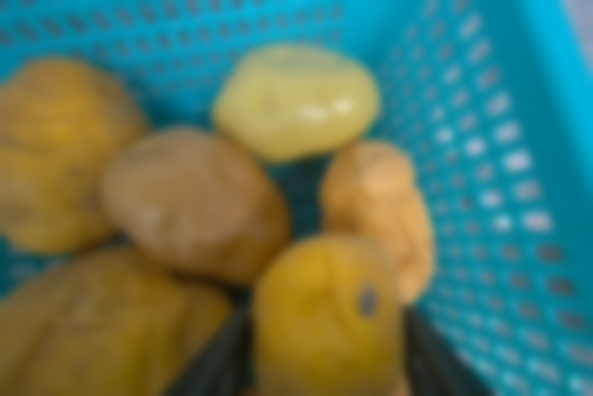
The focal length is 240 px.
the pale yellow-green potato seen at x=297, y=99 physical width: 7.0 cm
